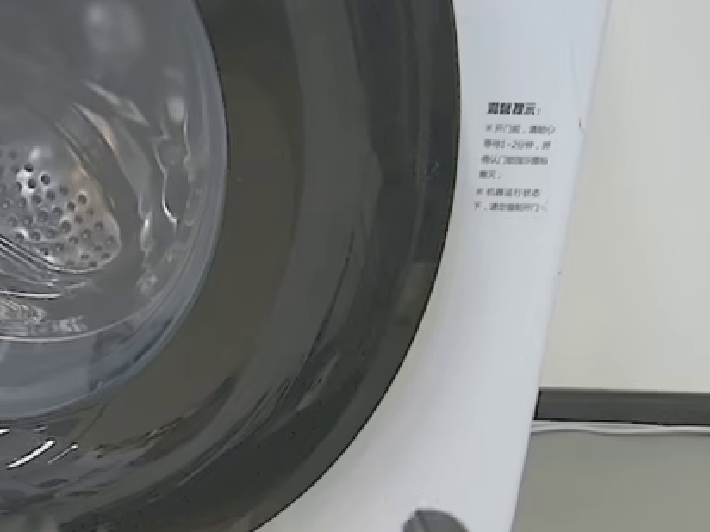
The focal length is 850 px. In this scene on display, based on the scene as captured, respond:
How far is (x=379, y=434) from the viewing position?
46.0 centimetres

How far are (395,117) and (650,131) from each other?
2.387 ft

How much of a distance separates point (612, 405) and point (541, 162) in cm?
81.0

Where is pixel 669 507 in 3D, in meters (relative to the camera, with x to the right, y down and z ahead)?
(0.359, 0.275, 0.996)

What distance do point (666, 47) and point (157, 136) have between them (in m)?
0.709

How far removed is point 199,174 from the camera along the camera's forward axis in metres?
0.420

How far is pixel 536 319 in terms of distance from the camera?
438mm

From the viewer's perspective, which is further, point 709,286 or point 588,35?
point 709,286

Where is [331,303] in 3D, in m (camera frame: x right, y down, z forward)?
(-0.010, 0.017, 0.395)

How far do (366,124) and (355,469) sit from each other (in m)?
0.195

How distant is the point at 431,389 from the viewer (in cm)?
45.1

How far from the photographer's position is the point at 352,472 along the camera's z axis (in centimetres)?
47.0

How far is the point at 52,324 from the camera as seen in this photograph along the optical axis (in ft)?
1.557

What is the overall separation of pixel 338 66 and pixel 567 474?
0.806m

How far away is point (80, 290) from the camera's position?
1.550 feet

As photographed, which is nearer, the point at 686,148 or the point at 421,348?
the point at 421,348

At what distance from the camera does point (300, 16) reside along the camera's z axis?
360 mm

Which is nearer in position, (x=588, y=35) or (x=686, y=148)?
(x=588, y=35)

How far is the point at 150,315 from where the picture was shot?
44.5cm

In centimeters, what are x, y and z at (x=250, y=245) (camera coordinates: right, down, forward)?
(-4.7, -0.9, 39.8)

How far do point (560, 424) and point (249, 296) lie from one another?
83.6 cm
